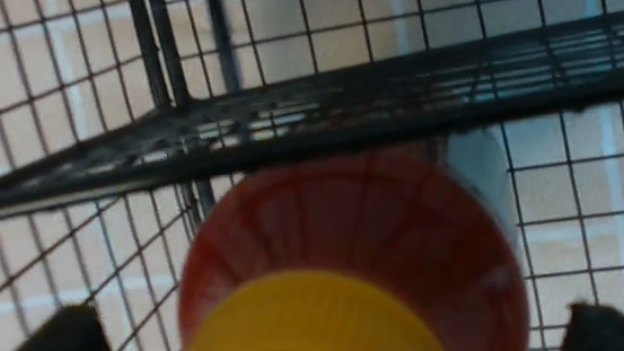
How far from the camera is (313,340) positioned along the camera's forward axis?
0.314 feet

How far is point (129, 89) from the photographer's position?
0.934ft

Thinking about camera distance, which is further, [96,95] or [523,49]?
[96,95]

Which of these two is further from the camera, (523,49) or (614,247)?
(614,247)

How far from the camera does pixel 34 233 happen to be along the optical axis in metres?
0.275

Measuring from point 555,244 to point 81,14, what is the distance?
144mm

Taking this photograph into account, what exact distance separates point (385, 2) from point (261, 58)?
3.7 cm

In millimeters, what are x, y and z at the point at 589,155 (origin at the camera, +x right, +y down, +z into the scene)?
(73, -5, 267)

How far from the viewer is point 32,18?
0.936 feet

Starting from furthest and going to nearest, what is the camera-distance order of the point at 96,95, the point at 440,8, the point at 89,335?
the point at 96,95
the point at 440,8
the point at 89,335

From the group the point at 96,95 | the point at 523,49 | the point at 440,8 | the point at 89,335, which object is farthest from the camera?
the point at 96,95

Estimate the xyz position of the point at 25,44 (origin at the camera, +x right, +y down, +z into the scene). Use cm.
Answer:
(-8.1, -3.7, 28.7)

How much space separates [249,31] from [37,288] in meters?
0.102

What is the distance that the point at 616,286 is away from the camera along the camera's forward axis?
0.275 metres

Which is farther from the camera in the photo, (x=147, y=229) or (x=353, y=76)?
(x=147, y=229)

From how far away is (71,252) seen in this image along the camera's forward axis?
0.984 feet

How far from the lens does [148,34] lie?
0.280m

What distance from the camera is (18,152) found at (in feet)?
0.970

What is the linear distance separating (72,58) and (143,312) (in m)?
0.077

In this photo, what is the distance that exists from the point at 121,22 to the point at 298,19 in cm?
5.0

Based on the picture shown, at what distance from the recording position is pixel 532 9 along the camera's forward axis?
0.258m

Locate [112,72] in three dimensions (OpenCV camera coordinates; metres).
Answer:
(-0.056, -0.029, 0.285)

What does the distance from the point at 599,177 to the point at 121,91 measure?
0.434 feet
